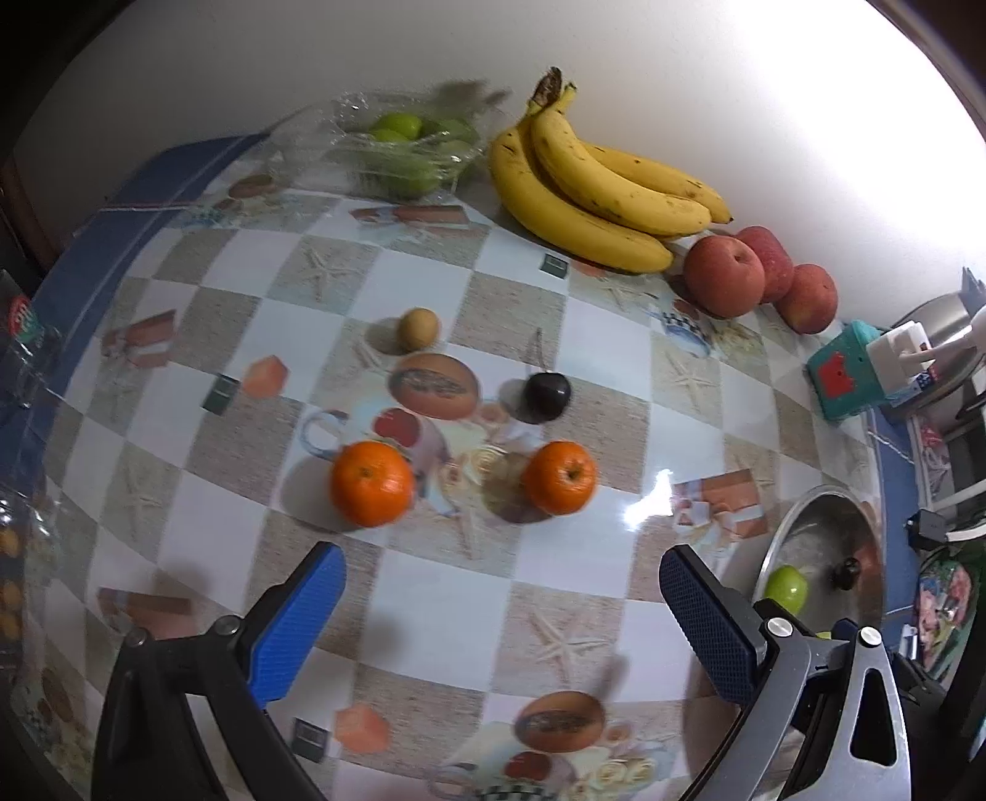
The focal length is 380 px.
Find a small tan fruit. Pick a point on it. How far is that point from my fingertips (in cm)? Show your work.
Where the fingertips would meet: pixel (498, 532), depth ≈ 13.1 cm
Small tan fruit: pixel (419, 326), depth ≈ 19.9 cm
Ahead = object depth − fingertip depth = 19.9 − 13.1 = 6.8 cm
Right of the fingertips ≈ -4.4 cm
Down from the fingertips ≈ -9.3 cm
Straight-line distance = √(ahead² + right² + down²) = √(6.8² + (-4.4)² + (-9.3)²) = 12.3 cm
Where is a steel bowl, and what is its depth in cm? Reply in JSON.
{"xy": [809, 549], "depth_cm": 22.3}
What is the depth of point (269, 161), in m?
0.267
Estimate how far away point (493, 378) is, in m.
0.220
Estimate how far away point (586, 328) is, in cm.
24.3
